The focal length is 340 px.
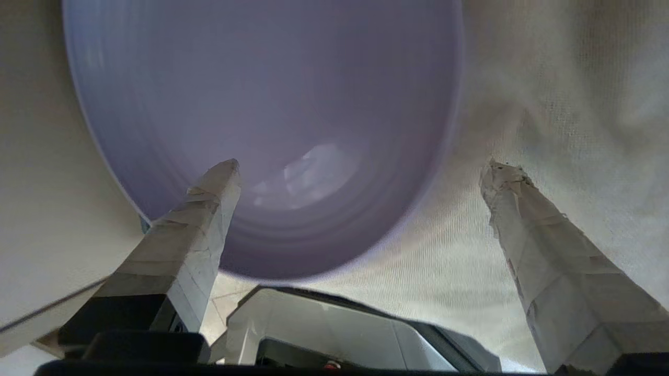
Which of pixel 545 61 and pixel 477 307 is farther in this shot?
pixel 477 307

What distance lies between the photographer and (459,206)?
0.448 feet

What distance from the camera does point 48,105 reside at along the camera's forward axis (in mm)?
203

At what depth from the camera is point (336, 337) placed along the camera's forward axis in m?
0.49

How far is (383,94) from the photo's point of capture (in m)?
0.14

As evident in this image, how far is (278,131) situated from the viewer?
165mm

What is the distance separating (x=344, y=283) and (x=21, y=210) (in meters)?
0.19

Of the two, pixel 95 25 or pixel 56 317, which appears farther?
pixel 56 317

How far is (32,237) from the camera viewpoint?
19.8 centimetres

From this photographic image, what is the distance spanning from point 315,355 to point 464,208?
1.505 feet

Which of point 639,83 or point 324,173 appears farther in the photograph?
point 324,173

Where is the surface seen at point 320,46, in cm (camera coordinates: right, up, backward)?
(-0.7, 6.0, -14.0)

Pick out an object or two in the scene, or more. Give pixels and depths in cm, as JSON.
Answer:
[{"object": "plate", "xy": [262, 130], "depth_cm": 16.8}]

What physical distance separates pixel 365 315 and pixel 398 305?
0.31 meters

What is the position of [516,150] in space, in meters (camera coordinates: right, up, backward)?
(0.064, 0.014, -0.120)

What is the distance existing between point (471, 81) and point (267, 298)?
0.50m

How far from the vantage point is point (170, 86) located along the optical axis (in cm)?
17.7

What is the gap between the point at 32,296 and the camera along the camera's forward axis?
7.86 inches
